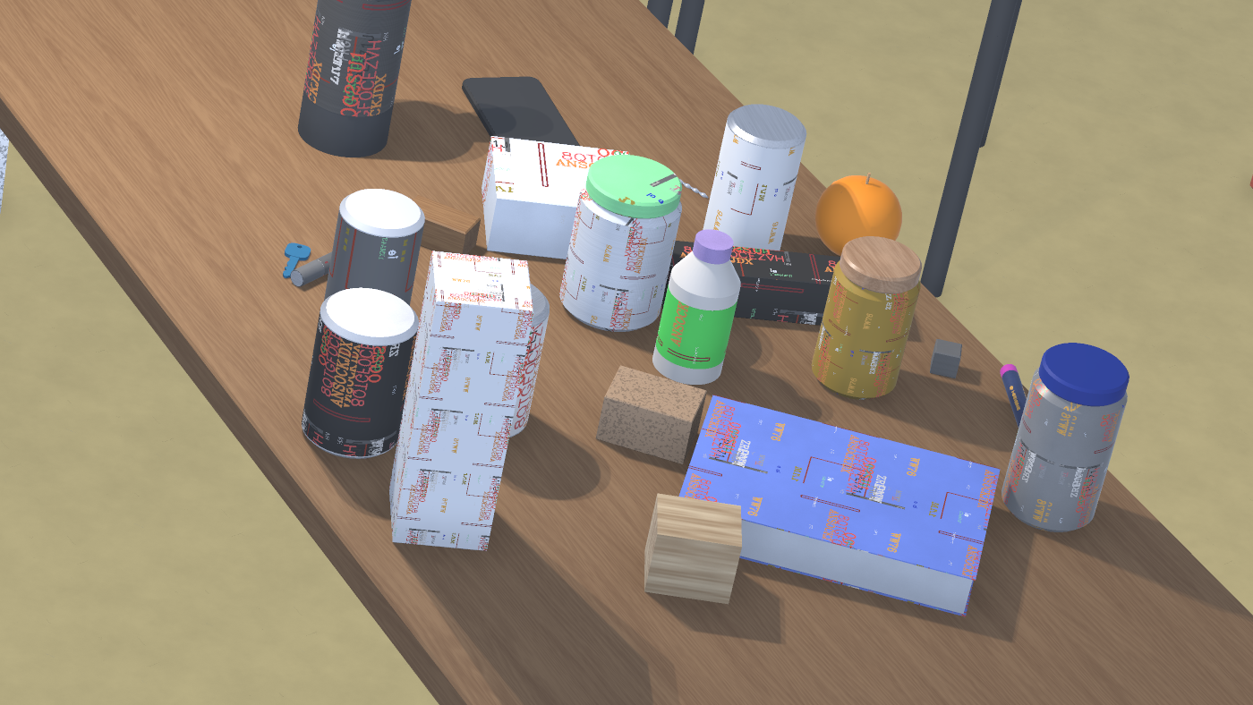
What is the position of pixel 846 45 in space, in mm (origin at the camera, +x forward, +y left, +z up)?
(5544, -281, 394)

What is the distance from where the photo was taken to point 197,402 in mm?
4612

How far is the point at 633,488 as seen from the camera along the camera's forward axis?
327.4 cm

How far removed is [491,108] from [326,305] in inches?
21.01

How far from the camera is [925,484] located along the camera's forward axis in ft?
10.78

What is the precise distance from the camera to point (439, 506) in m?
3.15

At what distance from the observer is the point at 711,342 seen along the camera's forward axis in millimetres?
3390

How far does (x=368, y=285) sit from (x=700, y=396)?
0.27m

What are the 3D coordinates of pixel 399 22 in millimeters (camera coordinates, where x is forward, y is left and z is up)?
(3553, 186, 271)

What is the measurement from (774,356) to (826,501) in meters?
0.25

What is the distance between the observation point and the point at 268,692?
421.9cm

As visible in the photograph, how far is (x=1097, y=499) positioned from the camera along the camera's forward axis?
3328 mm

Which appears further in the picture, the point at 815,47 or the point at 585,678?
the point at 815,47

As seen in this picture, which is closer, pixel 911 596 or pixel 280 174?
pixel 911 596

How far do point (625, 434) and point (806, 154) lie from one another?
2014 millimetres

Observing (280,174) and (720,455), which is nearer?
(720,455)

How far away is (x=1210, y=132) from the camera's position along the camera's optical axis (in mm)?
5521
